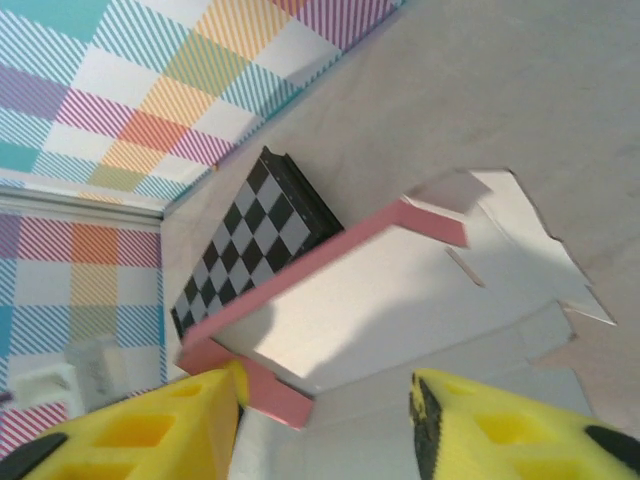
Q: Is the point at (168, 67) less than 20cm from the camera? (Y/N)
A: N
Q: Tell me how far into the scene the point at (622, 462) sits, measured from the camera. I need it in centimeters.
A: 5.4cm
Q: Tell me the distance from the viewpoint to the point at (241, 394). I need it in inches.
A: 11.3in
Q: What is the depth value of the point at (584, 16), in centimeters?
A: 31.8cm
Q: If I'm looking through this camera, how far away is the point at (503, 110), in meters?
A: 0.357m
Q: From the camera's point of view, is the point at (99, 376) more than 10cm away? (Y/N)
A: Y
